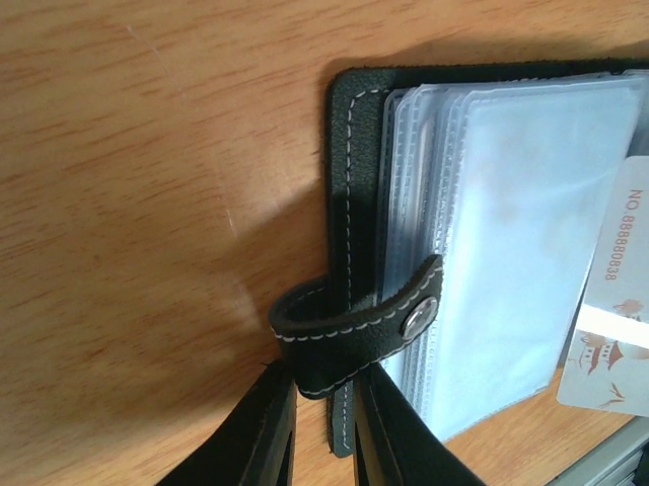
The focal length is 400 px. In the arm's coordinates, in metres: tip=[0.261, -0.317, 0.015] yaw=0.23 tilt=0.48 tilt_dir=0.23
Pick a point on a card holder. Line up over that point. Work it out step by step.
Card holder: at (326, 348)
Going straight down, the gripper lands at: (314, 365)
Gap right in the image ≈ -0.006 m, after correcting for the viewing angle (in raw pixels, the point is right of the landing spot)
Gap up in the image ≈ 0.022 m
Image right, in the arm's axes = (cos(yaw), sin(yaw)) = (cos(0.23), sin(0.23)) = (0.974, 0.228)
Image up, in the arm's axes = (-sin(yaw), cos(yaw)) = (-0.228, 0.974)
Move = gap right × image right + gap up × image up = -0.006 × (0.974, 0.228) + 0.022 × (-0.228, 0.974) = (-0.011, 0.020) m
Goal = tip + move = (0.261, -0.317) + (-0.011, 0.020) = (0.250, -0.297) m
Length of the move = √((-0.011)² + 0.020²) = 0.023 m
Already lined up (within 0.02 m)? 0.023 ≥ 0.02, so no
